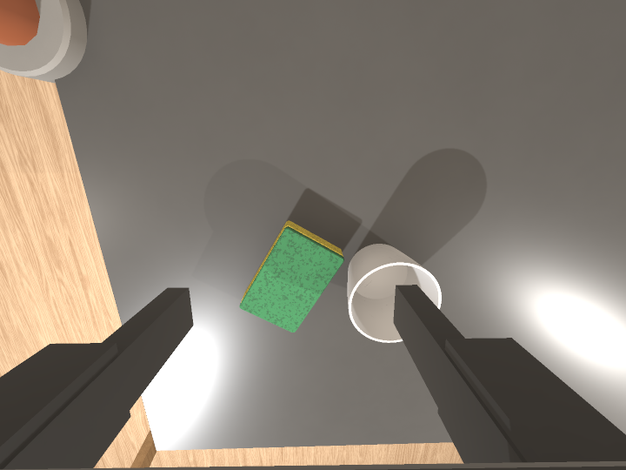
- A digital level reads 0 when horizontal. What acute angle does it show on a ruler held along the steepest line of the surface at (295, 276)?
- 0 degrees
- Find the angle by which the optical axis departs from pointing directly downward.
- 20 degrees
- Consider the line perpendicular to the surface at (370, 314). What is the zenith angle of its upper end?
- 82 degrees
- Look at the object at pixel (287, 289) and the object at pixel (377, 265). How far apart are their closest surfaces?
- 0.4 inches
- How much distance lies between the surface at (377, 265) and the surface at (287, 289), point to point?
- 3.9 inches
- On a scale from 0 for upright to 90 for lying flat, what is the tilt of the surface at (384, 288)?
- 90 degrees
